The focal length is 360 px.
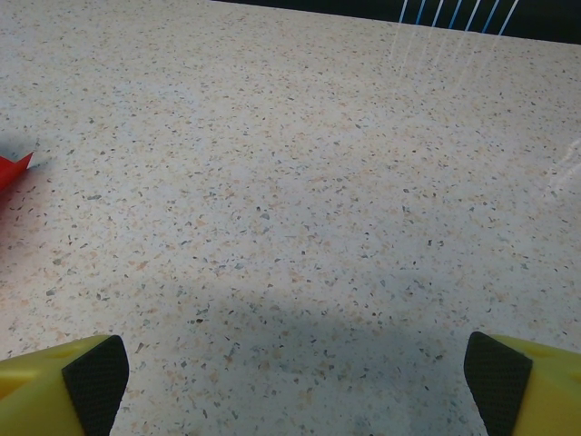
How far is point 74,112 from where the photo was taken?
0.254 meters

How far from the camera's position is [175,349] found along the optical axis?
0.521 feet

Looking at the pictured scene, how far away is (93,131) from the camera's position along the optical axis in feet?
0.795

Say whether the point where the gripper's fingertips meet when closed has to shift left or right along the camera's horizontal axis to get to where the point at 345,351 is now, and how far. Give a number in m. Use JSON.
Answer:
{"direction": "right", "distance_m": 0.023}

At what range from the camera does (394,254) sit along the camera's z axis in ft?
0.642

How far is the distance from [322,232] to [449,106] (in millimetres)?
167

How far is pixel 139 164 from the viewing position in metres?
0.226

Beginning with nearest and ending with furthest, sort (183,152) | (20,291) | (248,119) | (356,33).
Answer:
(20,291)
(183,152)
(248,119)
(356,33)

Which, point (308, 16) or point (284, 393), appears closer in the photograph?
point (284, 393)

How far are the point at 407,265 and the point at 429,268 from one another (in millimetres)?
12

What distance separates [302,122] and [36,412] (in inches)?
9.11

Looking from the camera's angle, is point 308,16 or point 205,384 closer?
point 205,384

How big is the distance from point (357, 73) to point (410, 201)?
14.4 cm

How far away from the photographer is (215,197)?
213 millimetres

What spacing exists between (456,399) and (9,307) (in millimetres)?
208

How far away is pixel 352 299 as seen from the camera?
17.8 centimetres

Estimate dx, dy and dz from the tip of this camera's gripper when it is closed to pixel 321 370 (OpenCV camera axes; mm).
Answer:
(12, 31, 64)

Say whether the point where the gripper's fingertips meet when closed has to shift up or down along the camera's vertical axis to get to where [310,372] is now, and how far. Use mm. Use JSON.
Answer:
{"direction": "down", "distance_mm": 32}

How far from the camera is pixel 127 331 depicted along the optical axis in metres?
0.162

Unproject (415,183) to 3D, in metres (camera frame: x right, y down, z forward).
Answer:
(0.080, -0.025, 0.230)

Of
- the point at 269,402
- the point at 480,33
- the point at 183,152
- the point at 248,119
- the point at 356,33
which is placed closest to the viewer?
the point at 269,402

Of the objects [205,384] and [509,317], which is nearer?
[205,384]

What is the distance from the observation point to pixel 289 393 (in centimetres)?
15.0

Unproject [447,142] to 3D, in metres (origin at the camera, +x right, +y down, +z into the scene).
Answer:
(0.112, -0.058, 0.256)

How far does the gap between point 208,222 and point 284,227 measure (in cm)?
4.3

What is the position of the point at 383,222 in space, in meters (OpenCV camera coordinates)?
(0.054, 0.000, 0.209)

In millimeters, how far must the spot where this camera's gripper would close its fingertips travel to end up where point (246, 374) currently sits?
72
